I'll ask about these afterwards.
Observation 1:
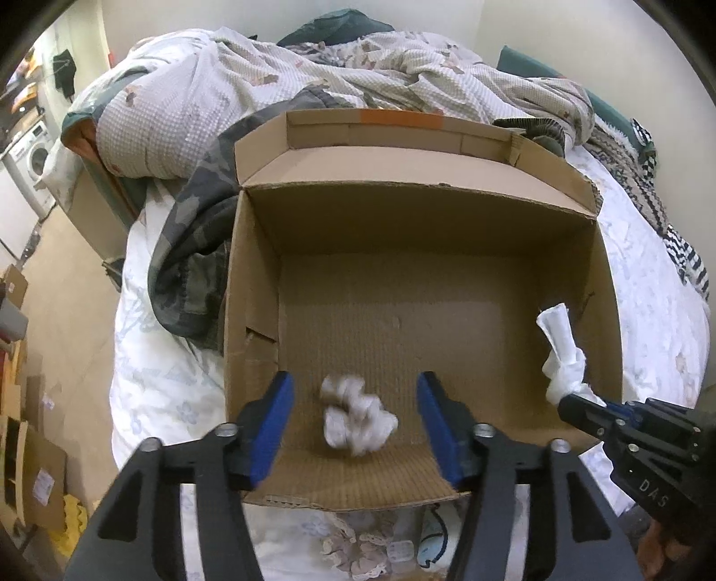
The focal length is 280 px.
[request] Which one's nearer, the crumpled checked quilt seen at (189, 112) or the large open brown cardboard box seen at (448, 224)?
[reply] large open brown cardboard box
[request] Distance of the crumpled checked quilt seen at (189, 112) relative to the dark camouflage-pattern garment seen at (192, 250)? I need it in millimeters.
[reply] 233
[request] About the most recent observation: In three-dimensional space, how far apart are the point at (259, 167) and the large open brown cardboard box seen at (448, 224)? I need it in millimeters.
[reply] 152
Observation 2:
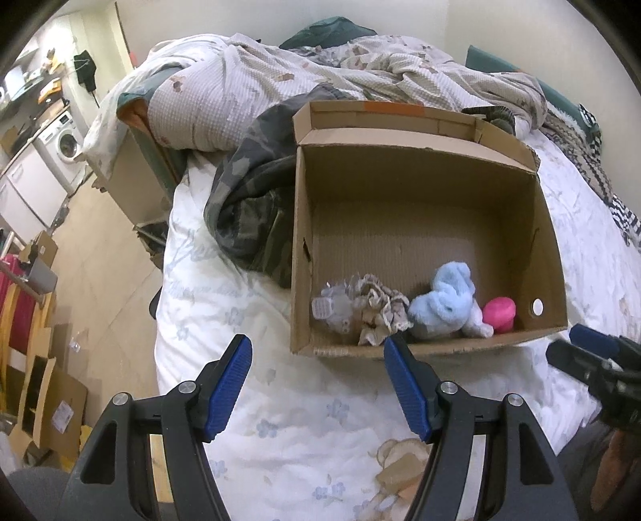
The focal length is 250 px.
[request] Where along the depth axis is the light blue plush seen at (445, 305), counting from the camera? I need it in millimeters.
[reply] 191
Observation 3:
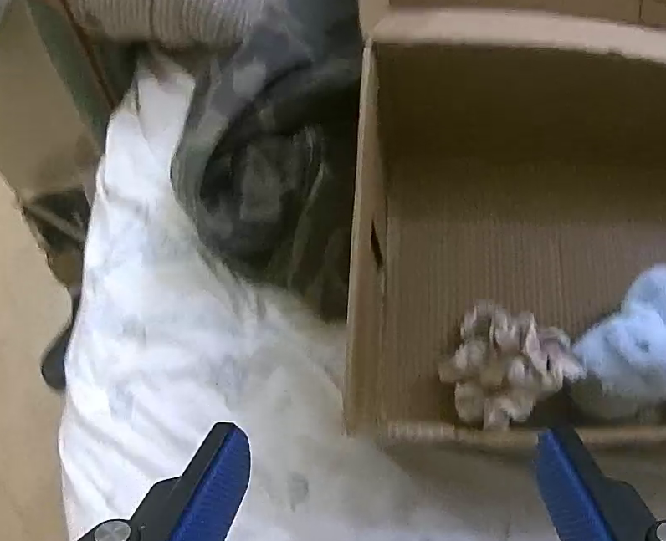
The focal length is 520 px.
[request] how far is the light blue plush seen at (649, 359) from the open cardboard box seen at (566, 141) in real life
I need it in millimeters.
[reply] 160
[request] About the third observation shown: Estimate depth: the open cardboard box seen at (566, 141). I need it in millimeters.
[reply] 295
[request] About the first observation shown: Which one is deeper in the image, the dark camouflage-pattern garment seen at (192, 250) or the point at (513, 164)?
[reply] point at (513, 164)
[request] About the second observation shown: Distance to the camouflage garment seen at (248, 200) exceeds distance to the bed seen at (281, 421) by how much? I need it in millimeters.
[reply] 80
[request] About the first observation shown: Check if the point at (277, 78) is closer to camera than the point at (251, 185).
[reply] no
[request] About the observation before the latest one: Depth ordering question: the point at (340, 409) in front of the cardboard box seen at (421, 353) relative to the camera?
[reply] no
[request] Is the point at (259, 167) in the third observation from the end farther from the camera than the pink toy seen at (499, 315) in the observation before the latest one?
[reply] no
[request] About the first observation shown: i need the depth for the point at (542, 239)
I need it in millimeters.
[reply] 212
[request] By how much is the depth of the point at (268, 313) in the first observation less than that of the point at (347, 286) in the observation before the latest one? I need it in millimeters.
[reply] 45
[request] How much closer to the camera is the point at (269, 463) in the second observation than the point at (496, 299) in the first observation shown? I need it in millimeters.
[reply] 62
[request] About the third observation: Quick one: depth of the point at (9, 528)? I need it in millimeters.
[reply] 727
